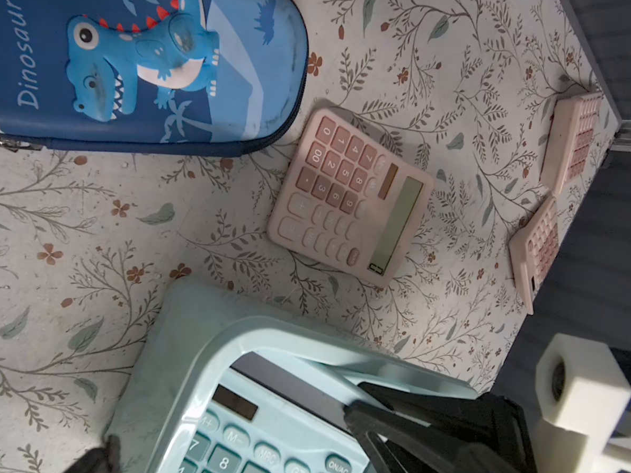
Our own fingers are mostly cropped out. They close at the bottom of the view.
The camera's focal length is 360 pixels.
The left/right gap between the gripper fingers and the pink calculator at pixel x=347, y=193 measures 6.1 cm right.
Moving straight along its axis, the tool tip reaches the level of the pink calculator at pixel x=347, y=193 after 26.4 cm.
